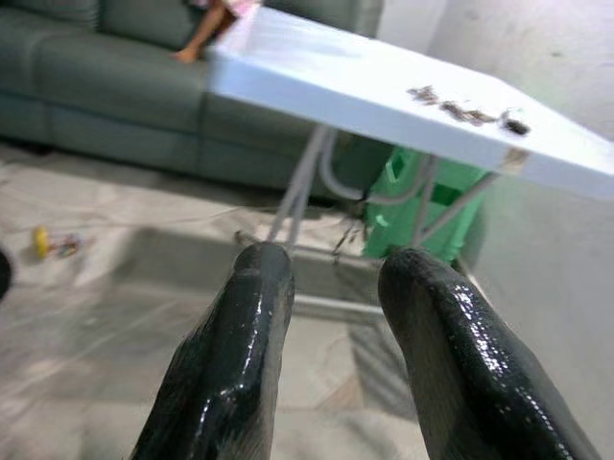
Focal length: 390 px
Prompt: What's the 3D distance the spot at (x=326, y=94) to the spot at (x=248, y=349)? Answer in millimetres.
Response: 420

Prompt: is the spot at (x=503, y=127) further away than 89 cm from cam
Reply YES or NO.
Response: NO.

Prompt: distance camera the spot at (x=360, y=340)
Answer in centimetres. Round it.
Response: 112

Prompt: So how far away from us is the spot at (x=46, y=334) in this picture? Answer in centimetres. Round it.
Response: 87

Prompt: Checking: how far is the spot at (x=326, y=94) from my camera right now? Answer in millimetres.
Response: 442

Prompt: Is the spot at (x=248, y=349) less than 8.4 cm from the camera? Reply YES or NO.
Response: YES.

